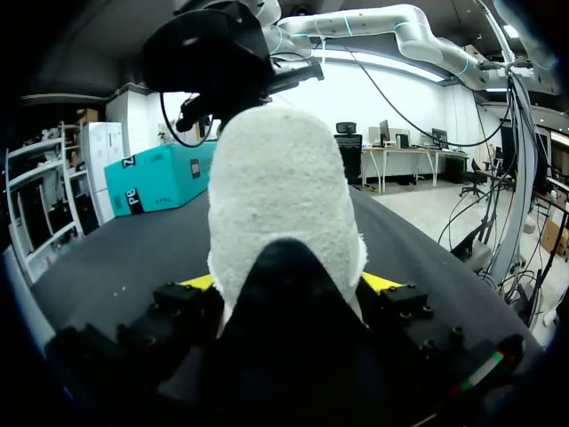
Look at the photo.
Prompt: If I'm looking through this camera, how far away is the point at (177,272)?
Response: 0.163 m

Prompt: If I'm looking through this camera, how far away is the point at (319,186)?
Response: 0.067 m

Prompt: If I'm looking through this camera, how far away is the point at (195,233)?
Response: 0.255 m

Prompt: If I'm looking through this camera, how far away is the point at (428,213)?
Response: 1.838 m

